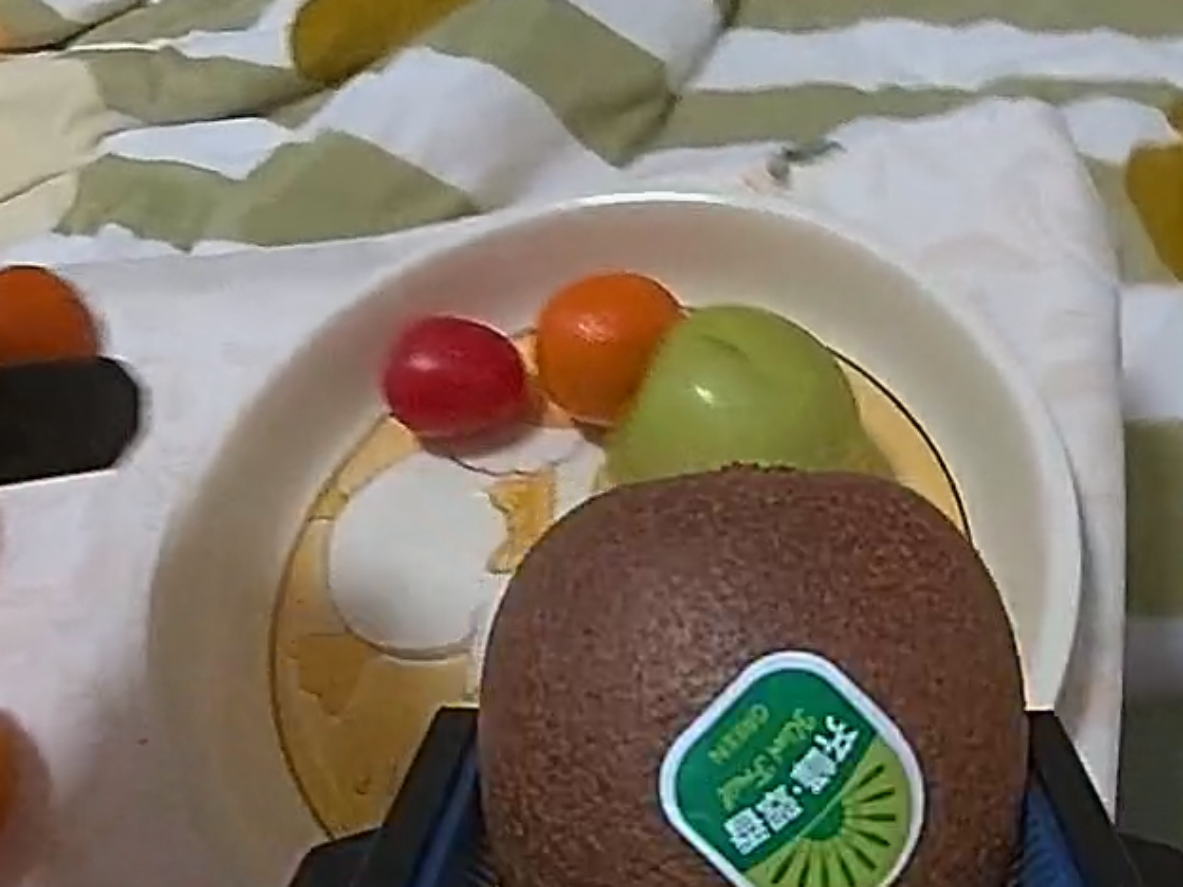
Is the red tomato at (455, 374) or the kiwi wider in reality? The kiwi.
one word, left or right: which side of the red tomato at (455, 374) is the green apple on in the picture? Right.
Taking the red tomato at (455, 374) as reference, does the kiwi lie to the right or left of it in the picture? Right.
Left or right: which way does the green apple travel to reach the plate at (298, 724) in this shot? Left.
